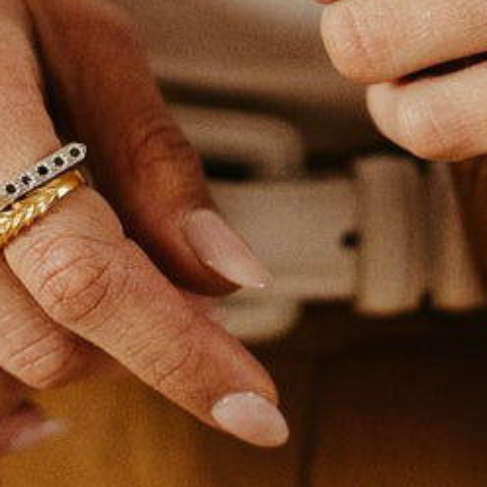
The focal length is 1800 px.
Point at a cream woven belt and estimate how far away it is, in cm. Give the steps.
Position in the image: (332, 224)
Edge pixels: (175, 110), (482, 291)
Apparent size = √((482 − 175)² + (291 − 110)²) = 356 px
Actual size ≈ 8.5 cm
Depth = focal length × actual size ÷ apparent size = 1800 × 8.5 ÷ 356 = 43.0 cm
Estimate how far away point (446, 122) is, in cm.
34.1
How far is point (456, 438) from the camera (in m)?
0.439
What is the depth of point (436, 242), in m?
0.434
